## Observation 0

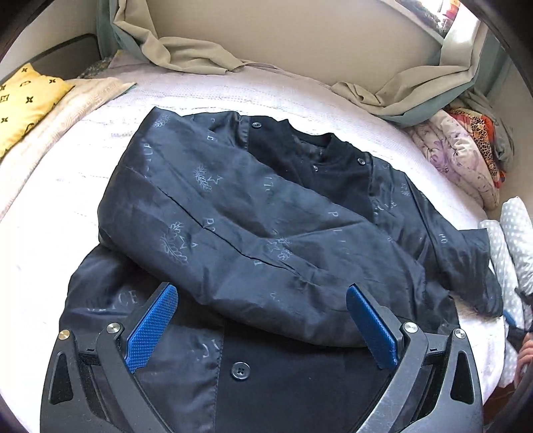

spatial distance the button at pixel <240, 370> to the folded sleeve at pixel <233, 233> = 115 mm
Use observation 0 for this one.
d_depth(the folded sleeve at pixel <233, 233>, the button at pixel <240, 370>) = 55 mm
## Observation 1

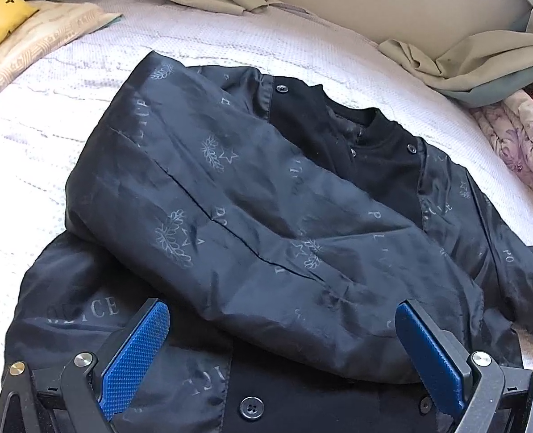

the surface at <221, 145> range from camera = 208 mm
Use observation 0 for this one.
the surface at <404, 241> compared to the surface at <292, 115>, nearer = the surface at <404, 241>
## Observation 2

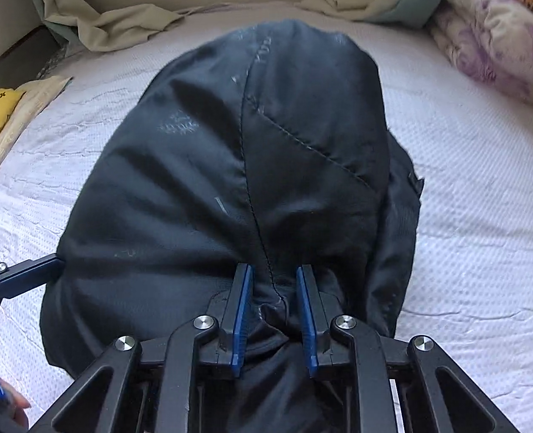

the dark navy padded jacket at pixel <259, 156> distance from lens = 135 mm
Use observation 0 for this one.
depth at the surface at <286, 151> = 282 mm
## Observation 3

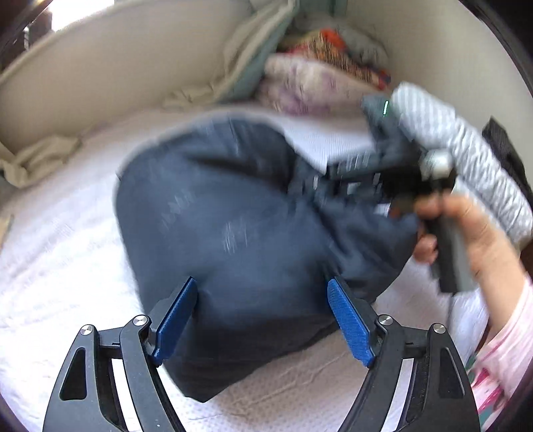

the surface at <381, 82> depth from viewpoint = 535 mm
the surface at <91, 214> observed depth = 312 mm
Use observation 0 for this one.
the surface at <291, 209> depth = 212 mm
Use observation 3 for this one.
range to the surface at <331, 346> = 193 mm
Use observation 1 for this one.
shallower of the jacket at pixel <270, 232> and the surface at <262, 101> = the jacket at pixel <270, 232>
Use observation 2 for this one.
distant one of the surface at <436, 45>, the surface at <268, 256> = the surface at <436, 45>
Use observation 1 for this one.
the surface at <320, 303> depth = 164 mm
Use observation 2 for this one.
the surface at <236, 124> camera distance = 140 mm
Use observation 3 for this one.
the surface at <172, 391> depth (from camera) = 151 mm
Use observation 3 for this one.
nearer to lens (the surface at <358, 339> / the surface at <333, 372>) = the surface at <358, 339>
